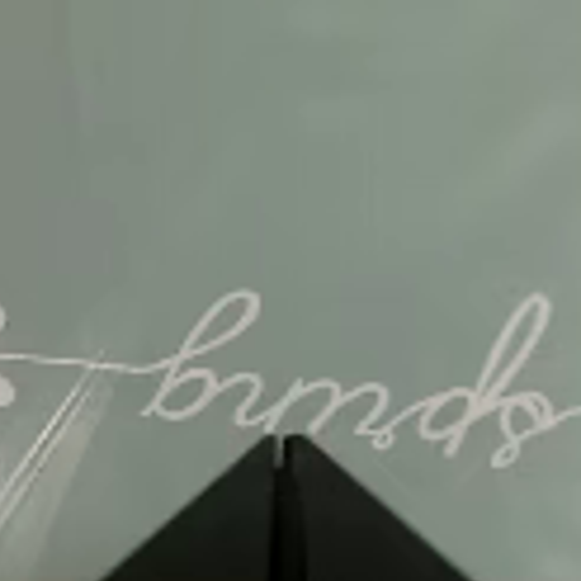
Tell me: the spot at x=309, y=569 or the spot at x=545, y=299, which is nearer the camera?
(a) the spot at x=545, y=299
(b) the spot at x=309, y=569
b

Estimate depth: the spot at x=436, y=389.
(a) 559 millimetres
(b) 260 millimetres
b

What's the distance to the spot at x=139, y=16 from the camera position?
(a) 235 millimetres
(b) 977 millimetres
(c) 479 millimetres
a

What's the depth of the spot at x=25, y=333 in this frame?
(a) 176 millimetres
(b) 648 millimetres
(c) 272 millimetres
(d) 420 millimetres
c

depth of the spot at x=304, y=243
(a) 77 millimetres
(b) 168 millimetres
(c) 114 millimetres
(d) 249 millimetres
d

